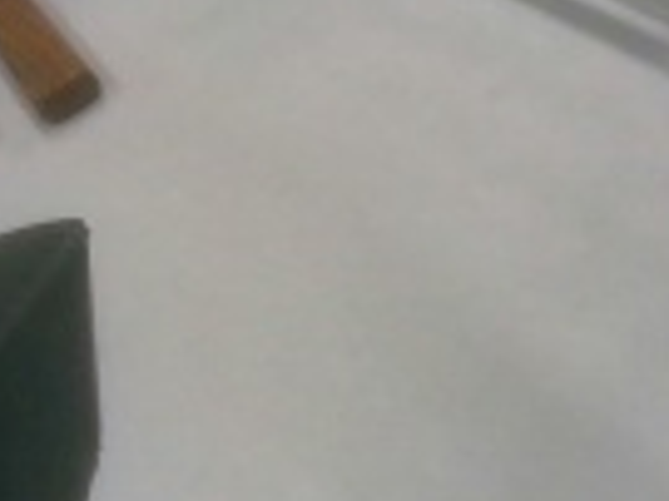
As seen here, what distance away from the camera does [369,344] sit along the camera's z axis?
213mm

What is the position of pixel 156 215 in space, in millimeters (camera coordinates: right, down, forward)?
(-40, -8, 243)

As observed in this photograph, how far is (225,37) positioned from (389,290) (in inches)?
3.52

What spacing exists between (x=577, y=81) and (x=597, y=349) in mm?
67

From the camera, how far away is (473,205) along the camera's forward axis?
22.6 cm

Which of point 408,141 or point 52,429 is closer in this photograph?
point 52,429

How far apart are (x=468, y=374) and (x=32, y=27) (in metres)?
0.148

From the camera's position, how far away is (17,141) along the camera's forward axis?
26.6 centimetres

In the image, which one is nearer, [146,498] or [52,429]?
[52,429]

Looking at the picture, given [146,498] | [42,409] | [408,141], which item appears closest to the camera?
[42,409]

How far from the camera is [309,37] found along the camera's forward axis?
26.4 centimetres

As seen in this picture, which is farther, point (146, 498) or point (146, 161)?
point (146, 161)

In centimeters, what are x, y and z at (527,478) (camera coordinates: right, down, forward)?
(3.4, 4.0, 19.1)

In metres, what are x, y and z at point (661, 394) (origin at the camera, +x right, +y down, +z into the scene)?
(0.059, 0.026, 0.194)

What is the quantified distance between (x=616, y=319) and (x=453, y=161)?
2.05 inches

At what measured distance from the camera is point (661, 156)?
0.223 metres

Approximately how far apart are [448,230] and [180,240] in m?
0.059

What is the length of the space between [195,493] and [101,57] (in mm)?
125

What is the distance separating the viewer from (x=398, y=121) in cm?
24.3

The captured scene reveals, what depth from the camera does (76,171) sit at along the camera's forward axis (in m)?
0.256

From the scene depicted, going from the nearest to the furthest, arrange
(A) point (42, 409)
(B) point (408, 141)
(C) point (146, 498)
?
(A) point (42, 409) < (C) point (146, 498) < (B) point (408, 141)

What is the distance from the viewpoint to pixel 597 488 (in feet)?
0.615

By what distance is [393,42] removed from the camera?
0.845 ft
